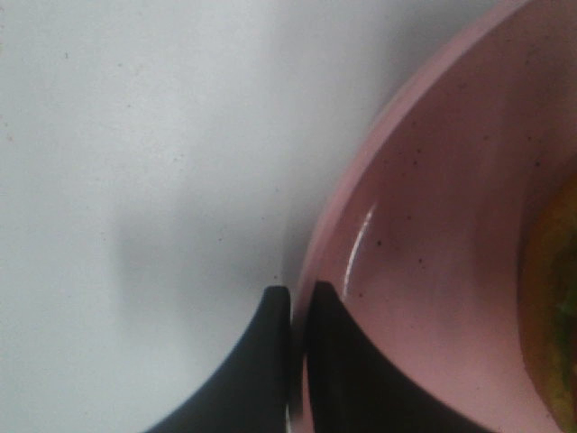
What depth would a depth sensor at the camera report for the spot at pixel x=201, y=202? Tell me briefly.
133 millimeters from the camera.
Report the depth value at the spot at pixel x=154, y=89. Tell me briefly.
Around 125 millimeters.
Quick one: the spot at pixel x=176, y=399 nearer the lens than the spot at pixel x=489, y=185? (yes/no)
No.
In this picture, how far from the camera is the spot at pixel x=555, y=124? Tell me briefly.
Maybe 123 millimeters.
